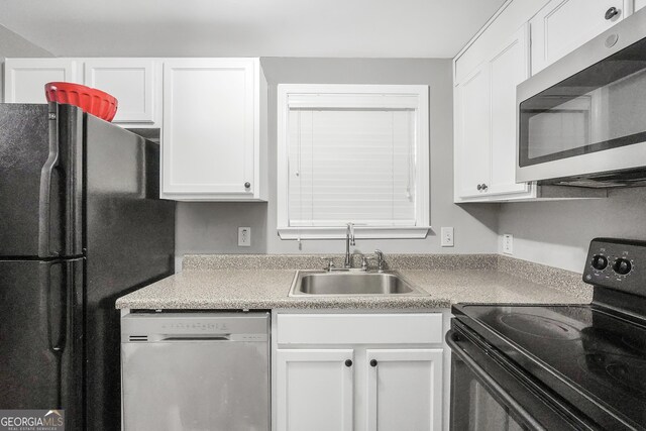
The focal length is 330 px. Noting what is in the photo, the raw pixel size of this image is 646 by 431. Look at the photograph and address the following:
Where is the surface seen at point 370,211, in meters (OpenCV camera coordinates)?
(0.30, -0.03, 2.04)

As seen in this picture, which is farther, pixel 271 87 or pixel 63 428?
pixel 271 87

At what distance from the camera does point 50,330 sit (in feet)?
3.85

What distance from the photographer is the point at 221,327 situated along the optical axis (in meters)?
1.32

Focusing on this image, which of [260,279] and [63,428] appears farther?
[260,279]

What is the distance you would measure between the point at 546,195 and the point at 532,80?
1.42 ft

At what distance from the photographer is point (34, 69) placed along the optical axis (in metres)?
1.68

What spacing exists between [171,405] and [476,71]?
6.83ft

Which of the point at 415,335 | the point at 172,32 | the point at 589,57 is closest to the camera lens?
the point at 589,57

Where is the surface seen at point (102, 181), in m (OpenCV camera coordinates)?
(-0.90, -0.14, 1.33)

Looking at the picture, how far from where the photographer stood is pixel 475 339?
3.39 ft

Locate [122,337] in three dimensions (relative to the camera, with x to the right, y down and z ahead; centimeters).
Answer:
(-81, 49, 131)

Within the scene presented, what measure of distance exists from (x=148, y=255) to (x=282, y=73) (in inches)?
51.4

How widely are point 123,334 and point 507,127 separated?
1818mm

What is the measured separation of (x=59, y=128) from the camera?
1.18 m

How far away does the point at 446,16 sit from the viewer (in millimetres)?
1601

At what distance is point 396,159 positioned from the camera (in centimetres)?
203

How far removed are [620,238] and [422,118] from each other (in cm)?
116

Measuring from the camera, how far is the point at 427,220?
2.03 meters

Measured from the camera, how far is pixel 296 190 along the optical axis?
2.02m

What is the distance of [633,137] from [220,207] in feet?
6.06

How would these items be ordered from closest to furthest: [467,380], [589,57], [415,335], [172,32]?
[589,57]
[467,380]
[415,335]
[172,32]
